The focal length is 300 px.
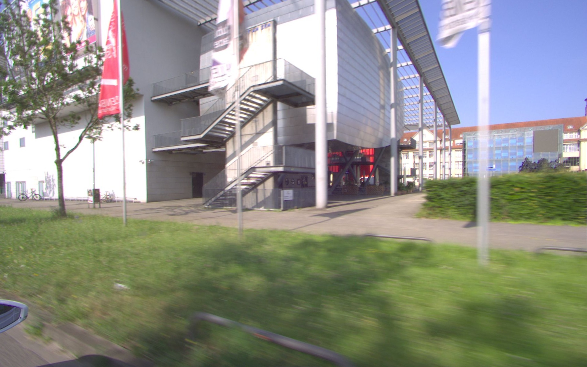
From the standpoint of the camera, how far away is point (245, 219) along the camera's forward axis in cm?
1239

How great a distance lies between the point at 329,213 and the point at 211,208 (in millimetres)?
7248

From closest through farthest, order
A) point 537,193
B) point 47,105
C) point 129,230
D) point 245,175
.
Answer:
point 129,230 < point 537,193 < point 47,105 < point 245,175

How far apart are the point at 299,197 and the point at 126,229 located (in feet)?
31.3

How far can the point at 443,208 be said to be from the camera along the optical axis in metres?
10.9

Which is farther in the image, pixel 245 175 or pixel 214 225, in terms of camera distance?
pixel 245 175

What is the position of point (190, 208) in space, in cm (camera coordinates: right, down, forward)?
(-614, 109, 1783)

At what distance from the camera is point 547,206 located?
9251 millimetres

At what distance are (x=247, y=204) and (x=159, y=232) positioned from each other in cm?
1031

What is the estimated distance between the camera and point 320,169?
1595 cm

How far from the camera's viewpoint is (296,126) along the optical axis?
2120 cm

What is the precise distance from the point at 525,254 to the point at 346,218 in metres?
7.00

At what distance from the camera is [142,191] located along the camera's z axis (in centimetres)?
2457

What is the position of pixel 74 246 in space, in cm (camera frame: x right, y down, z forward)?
(-436, 110, 596)

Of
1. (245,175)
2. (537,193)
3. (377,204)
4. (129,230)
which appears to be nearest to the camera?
(129,230)

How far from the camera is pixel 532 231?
8.47 meters

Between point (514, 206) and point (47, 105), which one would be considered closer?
point (514, 206)

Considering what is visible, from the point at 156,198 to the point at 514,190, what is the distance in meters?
24.1

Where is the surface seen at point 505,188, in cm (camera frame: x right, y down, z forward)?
(698, -2, 988)

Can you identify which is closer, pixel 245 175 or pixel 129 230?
pixel 129 230

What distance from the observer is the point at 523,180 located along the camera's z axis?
31.8 feet

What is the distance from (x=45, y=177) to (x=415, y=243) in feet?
139

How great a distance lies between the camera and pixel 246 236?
747 cm
